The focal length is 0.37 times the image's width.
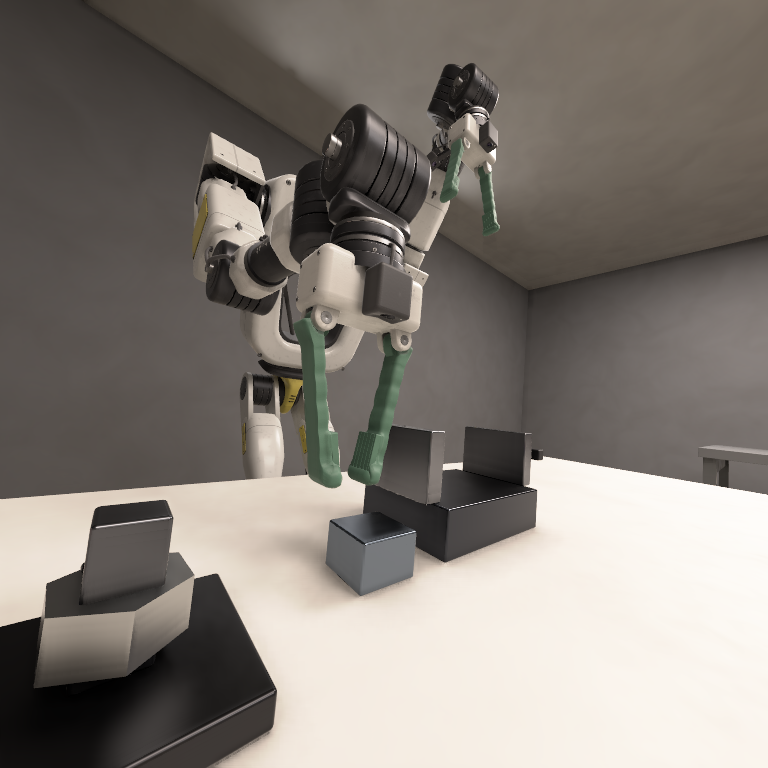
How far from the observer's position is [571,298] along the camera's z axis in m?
4.682

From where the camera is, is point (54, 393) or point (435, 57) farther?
point (435, 57)

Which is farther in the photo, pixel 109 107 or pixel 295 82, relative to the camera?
pixel 295 82

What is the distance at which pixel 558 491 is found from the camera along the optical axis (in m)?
0.577

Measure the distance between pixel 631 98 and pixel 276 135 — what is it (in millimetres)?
2506

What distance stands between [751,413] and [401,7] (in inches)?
182.32

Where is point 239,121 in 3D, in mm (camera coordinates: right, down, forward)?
(-1064, -1933, 2305)

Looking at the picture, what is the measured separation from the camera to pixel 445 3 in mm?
1644

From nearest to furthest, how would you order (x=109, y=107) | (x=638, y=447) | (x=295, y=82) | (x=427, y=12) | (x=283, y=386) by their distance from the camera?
(x=283, y=386), (x=427, y=12), (x=109, y=107), (x=295, y=82), (x=638, y=447)

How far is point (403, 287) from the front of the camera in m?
0.231

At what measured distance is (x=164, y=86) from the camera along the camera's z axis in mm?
2014

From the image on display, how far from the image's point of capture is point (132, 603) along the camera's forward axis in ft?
0.382

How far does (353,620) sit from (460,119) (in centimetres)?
75.0

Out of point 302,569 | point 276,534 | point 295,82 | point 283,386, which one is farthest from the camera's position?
point 295,82

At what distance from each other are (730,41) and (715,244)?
102.72 inches

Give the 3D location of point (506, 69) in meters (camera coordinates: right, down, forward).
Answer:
(0.756, -1.940, 1.931)

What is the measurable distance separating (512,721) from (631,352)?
5.058m

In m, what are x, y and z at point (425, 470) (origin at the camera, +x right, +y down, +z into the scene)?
(0.037, 0.076, 0.277)

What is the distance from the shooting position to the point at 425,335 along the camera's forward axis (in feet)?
11.791

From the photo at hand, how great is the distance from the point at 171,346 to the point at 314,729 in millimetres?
2376

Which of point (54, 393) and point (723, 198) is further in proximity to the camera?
point (723, 198)

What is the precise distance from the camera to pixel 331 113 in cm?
232.7

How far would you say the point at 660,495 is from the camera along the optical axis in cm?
61.9
